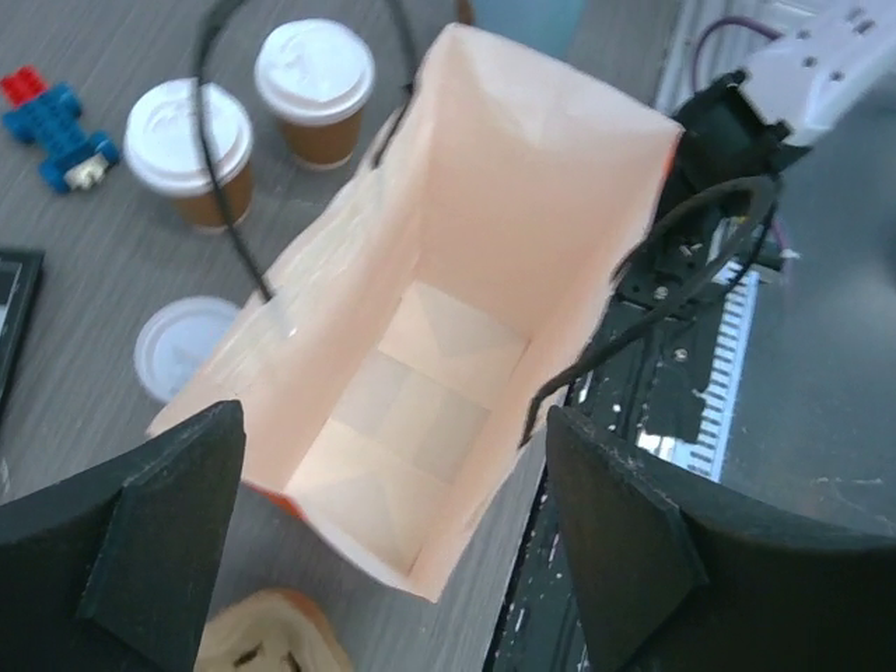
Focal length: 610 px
Straight-line range from the fingertips to the bag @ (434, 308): 36.0 cm.
In the photo, the white lid @ (314, 63) is found to the left of the gripper.
The gripper's remaining advance to be level with the white lid @ (314, 63) is 37.0 cm.
